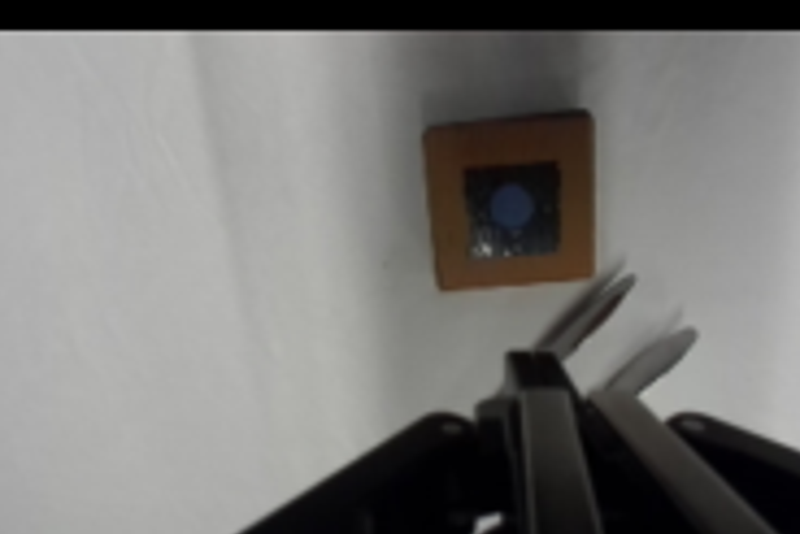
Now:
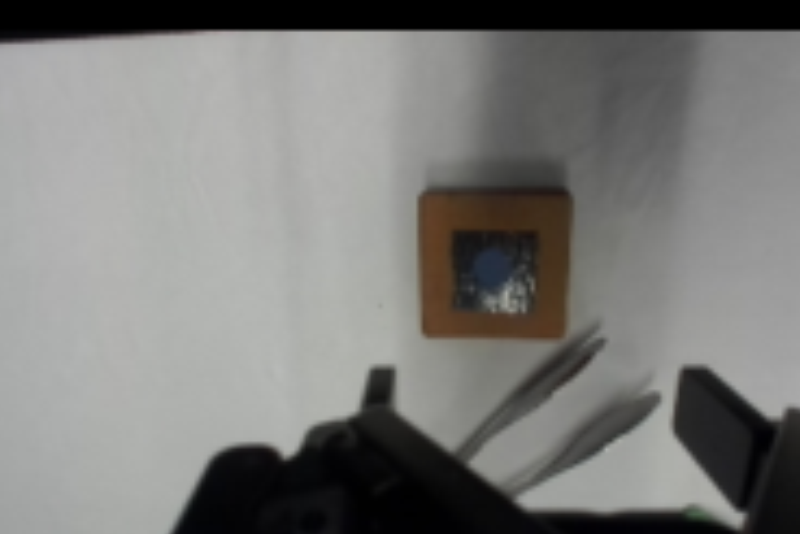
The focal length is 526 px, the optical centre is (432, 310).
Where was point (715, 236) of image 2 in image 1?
[742, 152]
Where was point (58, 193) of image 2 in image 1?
[4, 173]
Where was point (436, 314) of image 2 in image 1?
[453, 265]
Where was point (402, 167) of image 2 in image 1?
[397, 106]
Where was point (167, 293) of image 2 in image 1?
[145, 275]
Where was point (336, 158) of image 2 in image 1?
[322, 103]
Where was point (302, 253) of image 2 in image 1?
[293, 215]
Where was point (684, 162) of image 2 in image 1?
[706, 73]
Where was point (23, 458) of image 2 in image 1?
[4, 475]
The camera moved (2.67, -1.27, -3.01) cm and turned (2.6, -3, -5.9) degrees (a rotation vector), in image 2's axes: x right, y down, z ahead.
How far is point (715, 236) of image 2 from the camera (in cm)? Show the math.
Match in image 1: (742, 152)
Lens distortion: small
Corrected for the turn = (742, 152) rotated by (-2.6, 3, 5.9) degrees = (790, 207)
Disparity in x = 790 - 715 = 75 px
Pixels from centre = 790 - 432 = 358 px
Depth = (focal length × move right - pixels from centre × move ahead) / disparity = (526 × 2.67 - 358 × (-3.01)) / 75 = (1404.42 - (-1077.58)) / 75 = 2482 / 75 = 33.1 cm
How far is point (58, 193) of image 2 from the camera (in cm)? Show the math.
Match in image 1: (4, 173)
Lens distortion: small
Corrected for the turn = (4, 173) rotated by (-2.6, 3, 5.9) degrees = (67, 163)
Disparity in y = 163 - 193 = -30 px
Pixels from centre = 163 - 310 = -147 px
Depth = (focal length × move down - pixels from centre × move ahead) / disparity = (526 × (-1.27) - (-147) × (-3.01)) / (-30) = (-668.02 - 442.47) / (-30) = -1110.49 / (-30) = 37.0 cm
